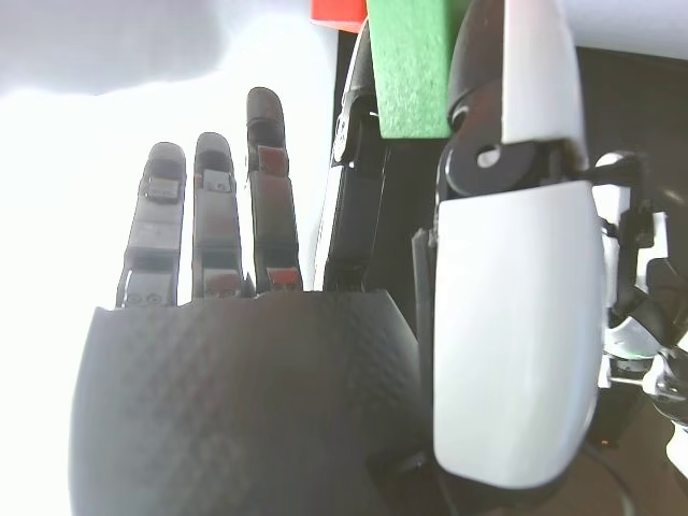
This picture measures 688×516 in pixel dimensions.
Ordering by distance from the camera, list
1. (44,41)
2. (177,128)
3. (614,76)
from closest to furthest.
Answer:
(44,41) → (177,128) → (614,76)

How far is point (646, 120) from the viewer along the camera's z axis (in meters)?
0.611

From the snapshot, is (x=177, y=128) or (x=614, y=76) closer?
(x=177, y=128)

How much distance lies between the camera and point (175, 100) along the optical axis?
0.366 meters

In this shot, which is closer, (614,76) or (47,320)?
(47,320)

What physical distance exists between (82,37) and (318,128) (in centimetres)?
32.6

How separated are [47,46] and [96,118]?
0.064 m

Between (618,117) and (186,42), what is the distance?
0.755m

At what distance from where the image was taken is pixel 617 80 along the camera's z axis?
61.4 centimetres

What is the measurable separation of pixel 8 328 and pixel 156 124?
0.245m

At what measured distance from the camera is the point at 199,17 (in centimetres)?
36.0

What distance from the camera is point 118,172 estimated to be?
0.340 meters

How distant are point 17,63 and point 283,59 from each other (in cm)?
30.1

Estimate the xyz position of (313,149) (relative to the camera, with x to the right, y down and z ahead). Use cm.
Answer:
(-5.2, -20.5, 55.1)

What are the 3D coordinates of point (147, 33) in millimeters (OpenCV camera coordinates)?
(-198, -243, 325)

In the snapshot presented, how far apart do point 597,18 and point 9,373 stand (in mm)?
754

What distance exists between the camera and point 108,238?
347 millimetres

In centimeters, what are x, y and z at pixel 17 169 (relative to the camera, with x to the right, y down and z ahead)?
(-28.1, -9.2, 27.5)

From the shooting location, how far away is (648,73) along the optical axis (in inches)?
23.27

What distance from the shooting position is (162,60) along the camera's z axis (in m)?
0.344

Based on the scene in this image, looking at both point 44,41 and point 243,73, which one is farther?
point 243,73

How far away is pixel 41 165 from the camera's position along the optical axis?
11.32 inches

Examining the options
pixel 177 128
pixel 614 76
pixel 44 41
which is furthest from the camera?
pixel 614 76
